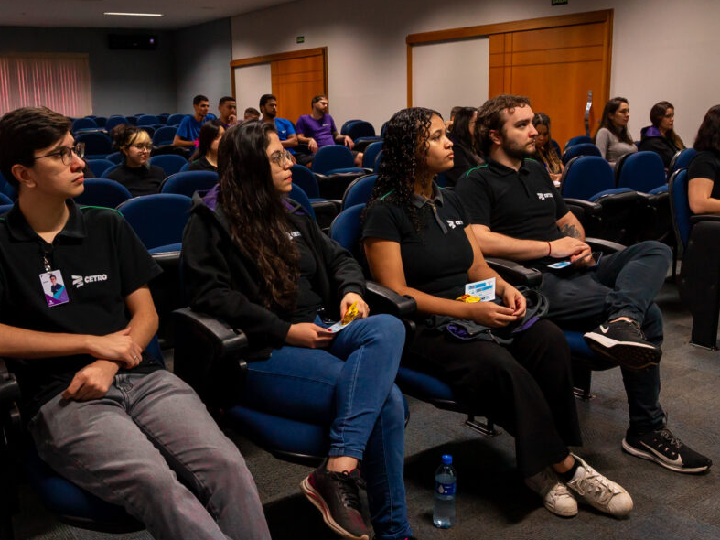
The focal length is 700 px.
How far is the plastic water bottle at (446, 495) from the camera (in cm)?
220.5
